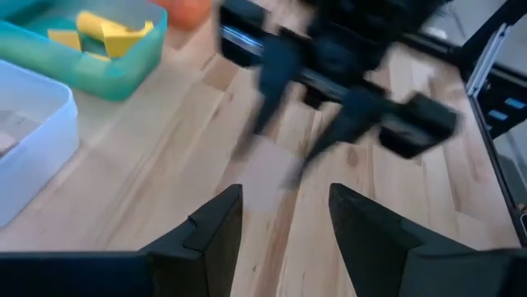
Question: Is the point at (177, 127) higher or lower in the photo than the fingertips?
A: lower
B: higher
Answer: B

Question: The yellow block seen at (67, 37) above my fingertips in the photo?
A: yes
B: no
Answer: A

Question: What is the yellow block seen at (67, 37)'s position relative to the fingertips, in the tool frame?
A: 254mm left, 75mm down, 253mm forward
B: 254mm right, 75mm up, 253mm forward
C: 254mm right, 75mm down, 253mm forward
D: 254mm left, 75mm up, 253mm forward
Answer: D

